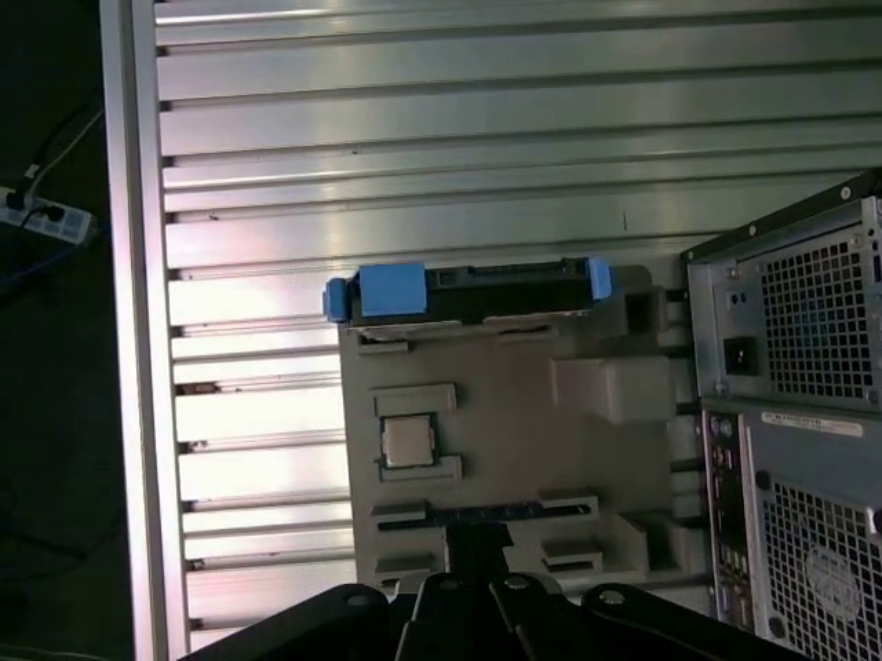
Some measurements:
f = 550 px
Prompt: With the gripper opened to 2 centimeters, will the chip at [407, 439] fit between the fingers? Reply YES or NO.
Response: NO

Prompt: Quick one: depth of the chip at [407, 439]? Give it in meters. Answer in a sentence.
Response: The estimated depth of the chip at [407, 439] from the camera is 0.358 meters.

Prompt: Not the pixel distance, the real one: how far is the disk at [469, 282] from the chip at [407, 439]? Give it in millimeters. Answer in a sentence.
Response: The vector from the disk at [469, 282] to the chip at [407, 439] has a length of 164 millimeters.

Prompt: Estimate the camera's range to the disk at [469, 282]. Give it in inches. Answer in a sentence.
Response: In this image, the depth of the disk at [469, 282] is roughly 8.8 inches.

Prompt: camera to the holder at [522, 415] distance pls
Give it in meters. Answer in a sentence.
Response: The estimated depth of the holder at [522, 415] from the camera is 0.370 meters.

